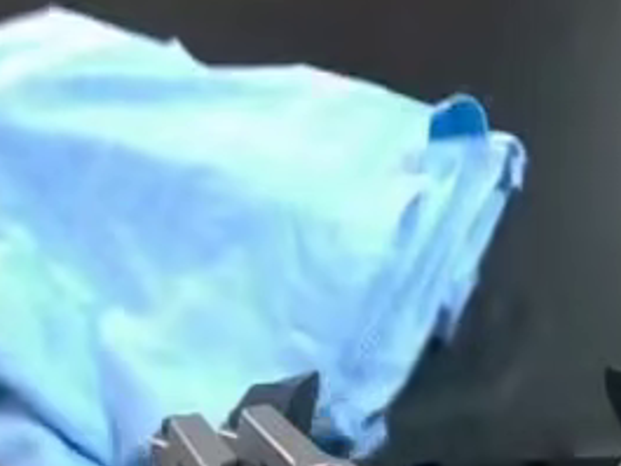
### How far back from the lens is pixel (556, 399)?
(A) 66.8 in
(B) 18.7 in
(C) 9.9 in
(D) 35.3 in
C

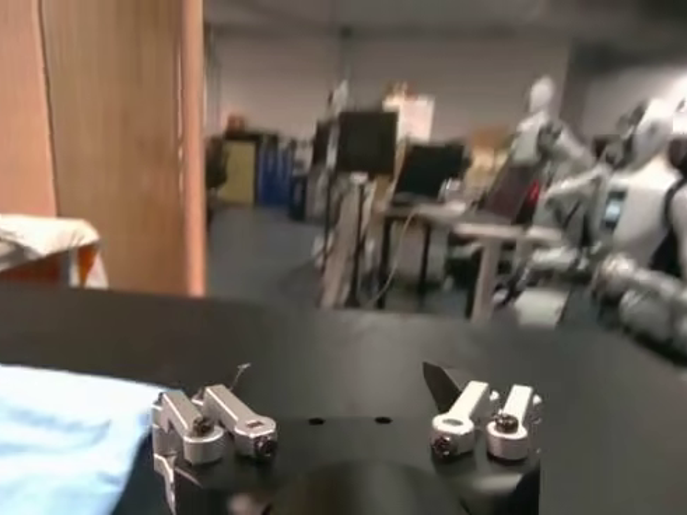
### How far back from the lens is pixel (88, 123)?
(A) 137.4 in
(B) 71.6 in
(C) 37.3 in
B

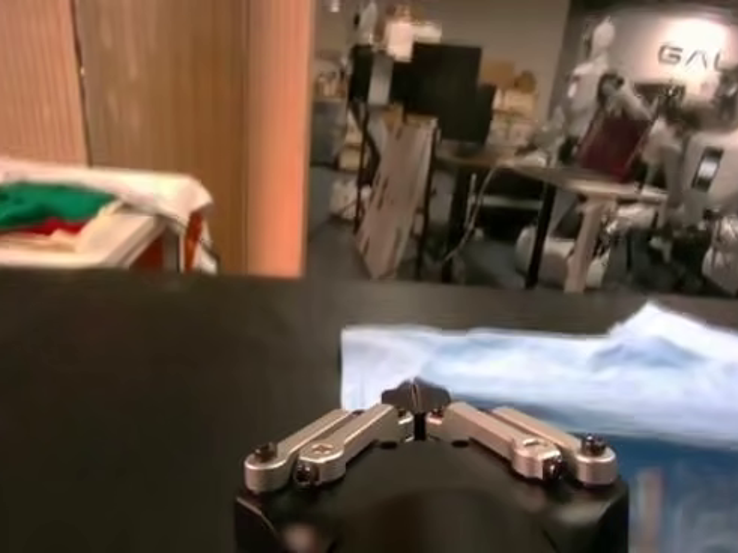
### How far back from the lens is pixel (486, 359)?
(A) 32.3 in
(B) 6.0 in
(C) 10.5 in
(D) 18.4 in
D

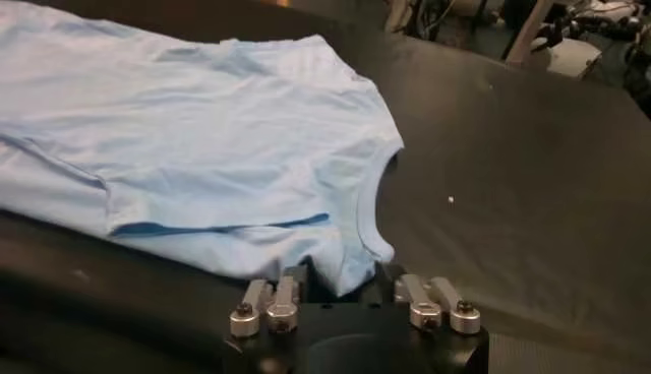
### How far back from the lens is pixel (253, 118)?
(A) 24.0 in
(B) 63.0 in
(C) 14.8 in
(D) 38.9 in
C

